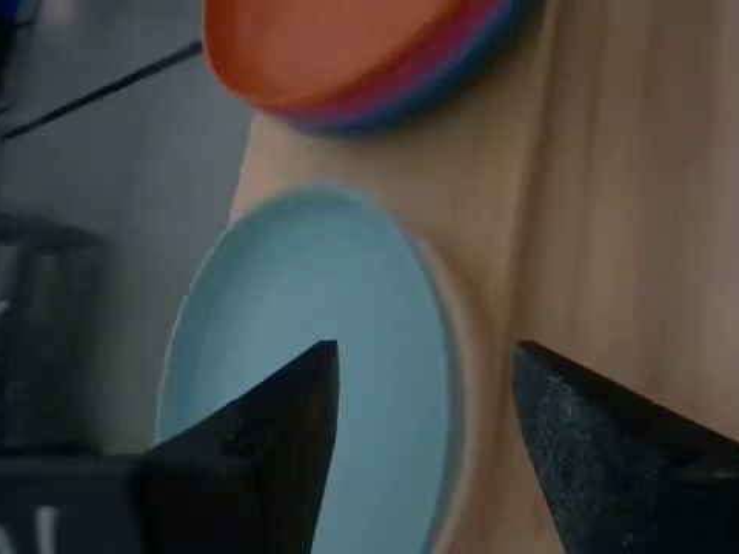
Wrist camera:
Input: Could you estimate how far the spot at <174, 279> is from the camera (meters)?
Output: 1.918
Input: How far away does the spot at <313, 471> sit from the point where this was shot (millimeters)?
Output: 82
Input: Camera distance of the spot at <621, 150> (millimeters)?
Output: 219
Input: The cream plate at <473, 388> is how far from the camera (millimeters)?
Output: 177
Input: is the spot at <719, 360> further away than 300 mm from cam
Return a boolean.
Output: false
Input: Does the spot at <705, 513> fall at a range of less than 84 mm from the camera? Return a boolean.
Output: true
